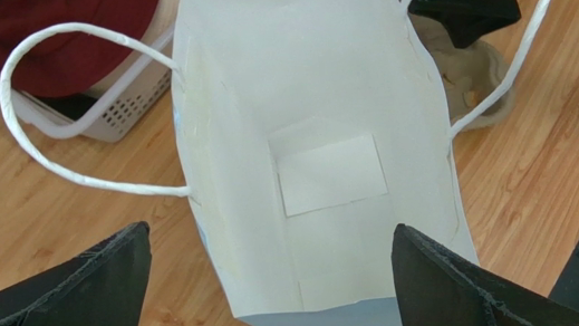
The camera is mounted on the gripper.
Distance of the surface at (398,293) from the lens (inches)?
About 5.4 in

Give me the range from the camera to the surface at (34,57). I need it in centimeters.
About 49.2 cm

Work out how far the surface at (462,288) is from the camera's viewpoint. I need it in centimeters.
About 9.5 cm

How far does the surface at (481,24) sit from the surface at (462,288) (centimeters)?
About 38.8 cm

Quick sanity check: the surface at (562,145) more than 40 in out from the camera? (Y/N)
N

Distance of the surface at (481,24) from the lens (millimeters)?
About 429 mm

